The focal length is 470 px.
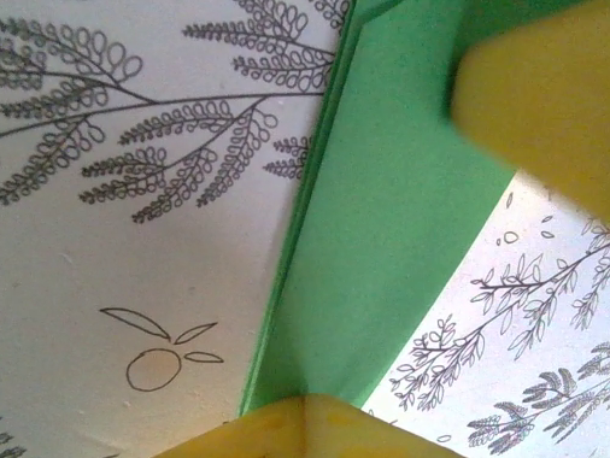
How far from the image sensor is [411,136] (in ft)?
0.275

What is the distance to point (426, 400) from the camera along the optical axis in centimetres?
11.3

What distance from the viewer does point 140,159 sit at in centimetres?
6.4

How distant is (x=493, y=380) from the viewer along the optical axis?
4.92 inches

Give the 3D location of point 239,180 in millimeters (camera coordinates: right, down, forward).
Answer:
(-10, -7, 72)

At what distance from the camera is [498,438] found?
13.6 cm

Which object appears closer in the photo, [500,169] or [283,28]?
[283,28]

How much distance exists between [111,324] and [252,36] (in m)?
0.046

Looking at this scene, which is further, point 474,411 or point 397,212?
point 474,411

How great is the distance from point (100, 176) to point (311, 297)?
0.135 ft

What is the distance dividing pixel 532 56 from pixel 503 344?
7.8 centimetres

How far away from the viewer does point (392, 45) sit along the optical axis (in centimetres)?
7.7

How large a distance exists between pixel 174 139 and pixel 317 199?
0.085 feet

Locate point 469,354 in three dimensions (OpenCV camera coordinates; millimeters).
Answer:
(41, 31, 116)

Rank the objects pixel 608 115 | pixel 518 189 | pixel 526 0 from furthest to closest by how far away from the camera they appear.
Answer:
pixel 518 189
pixel 526 0
pixel 608 115

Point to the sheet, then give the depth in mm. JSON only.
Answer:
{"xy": [389, 224], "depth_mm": 87}

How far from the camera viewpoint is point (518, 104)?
7.3 cm

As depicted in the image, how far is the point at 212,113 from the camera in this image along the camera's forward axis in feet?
0.220
